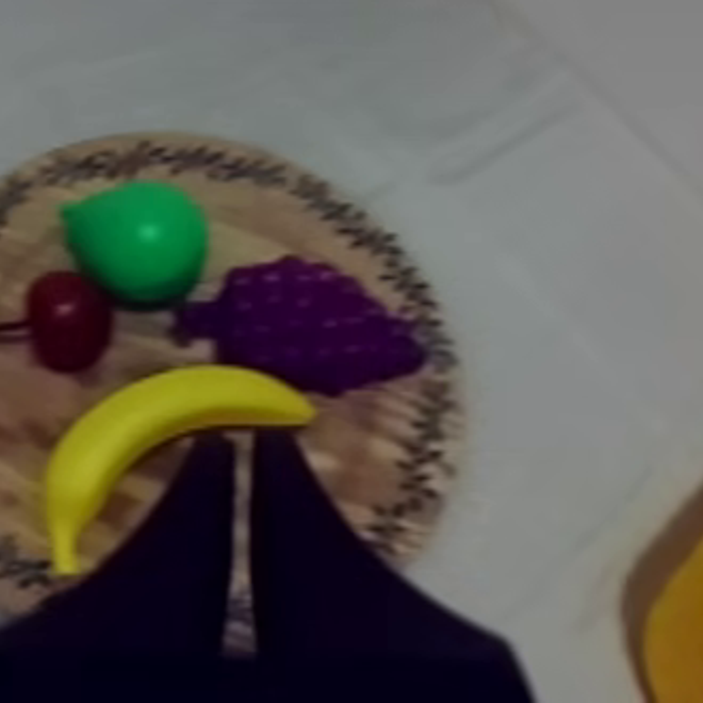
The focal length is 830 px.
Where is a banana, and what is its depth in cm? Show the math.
Position in the image: (154, 424)
Endpoints: (46, 519), (261, 373)
Size in pixels = √((261 - 46)² + (519 - 373)²) = 260 px
True size ≈ 12.3 cm
Depth = focal length · true size / size in pixels = 830 · 12.3 / 260 = 39.3 cm
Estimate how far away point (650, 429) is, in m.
0.465
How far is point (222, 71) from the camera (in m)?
0.543
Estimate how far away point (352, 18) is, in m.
0.595
